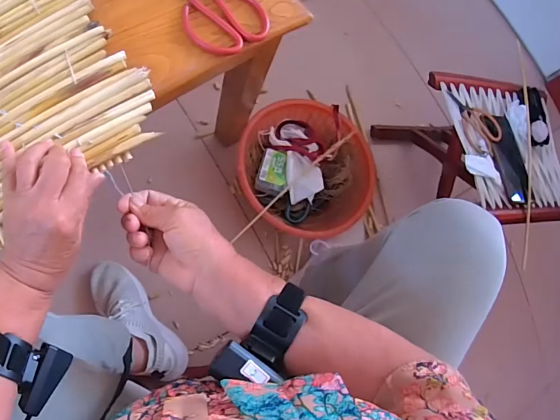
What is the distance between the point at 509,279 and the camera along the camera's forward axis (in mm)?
974

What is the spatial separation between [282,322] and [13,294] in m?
0.225

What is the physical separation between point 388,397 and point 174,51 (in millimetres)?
376

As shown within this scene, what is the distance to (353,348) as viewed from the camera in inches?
13.07

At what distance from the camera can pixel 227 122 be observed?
0.775 m

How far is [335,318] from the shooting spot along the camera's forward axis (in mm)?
351

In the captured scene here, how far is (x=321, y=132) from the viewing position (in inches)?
34.39

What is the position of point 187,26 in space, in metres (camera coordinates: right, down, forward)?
(-0.083, -0.195, 0.413)

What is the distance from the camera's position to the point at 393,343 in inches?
13.20

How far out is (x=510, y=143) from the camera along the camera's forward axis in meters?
0.722

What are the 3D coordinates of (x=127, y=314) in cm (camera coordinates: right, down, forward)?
(-25.5, 17.6, 67.2)

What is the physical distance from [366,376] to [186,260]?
0.187 metres

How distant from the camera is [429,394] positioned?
29.6cm

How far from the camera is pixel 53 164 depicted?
0.986 ft

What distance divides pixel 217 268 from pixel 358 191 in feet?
1.773

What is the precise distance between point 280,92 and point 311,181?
0.255m

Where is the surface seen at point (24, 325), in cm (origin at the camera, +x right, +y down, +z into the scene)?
(-20.8, 9.2, 29.5)
